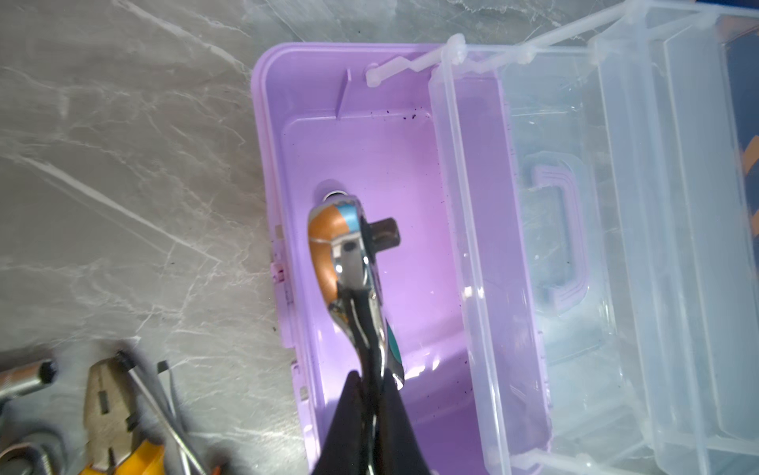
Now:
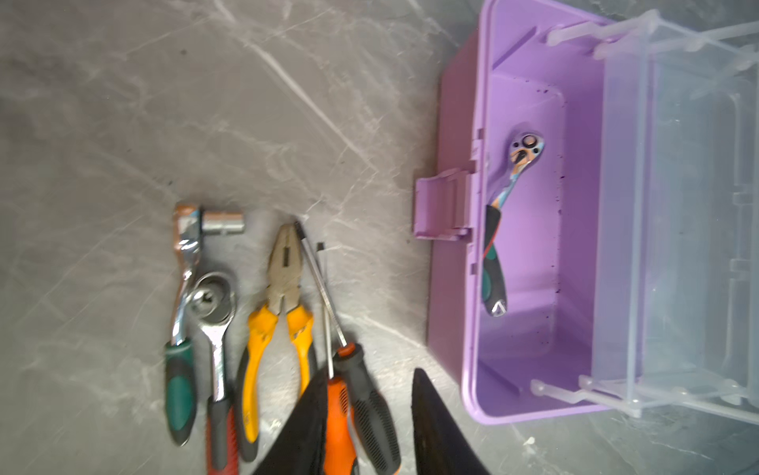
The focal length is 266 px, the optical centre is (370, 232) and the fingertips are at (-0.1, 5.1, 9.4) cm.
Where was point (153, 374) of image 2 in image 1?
out of view
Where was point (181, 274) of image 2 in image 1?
out of view
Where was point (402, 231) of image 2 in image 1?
[265, 320]
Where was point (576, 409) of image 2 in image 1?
out of view
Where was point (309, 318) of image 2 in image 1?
[147, 463]
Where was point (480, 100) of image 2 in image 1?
[269, 192]
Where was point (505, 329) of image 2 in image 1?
[418, 391]
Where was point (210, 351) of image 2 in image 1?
out of view
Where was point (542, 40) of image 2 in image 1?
[364, 81]
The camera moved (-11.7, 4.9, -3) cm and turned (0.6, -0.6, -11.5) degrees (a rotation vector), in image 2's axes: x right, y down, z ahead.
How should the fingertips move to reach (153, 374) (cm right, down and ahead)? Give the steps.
In image 1: out of view, so can't triangulate
Depth by eye ~ 18.9 cm
Right of the camera ~ -15.4 cm
Down from the camera ~ 9.4 cm
Offset = (right, down, depth) - fingertips = (-15.4, 9.4, 18.9) - (-0.1, 5.1, 9.4) = (-15.3, 4.3, 9.5) cm
Would the fingertips close on that exact spot? no
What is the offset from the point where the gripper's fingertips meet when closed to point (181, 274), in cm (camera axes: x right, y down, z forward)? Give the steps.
In image 1: out of view, so can't triangulate
Depth by eye ~ 17.8 cm
Right of the camera ~ -12.6 cm
Down from the camera ~ 2.6 cm
Offset = (right, down, depth) - fingertips = (-12.6, 2.6, 17.8) - (-0.1, 5.1, 9.4) = (-12.5, -2.5, 8.4) cm
Would the fingertips close on that exact spot? no
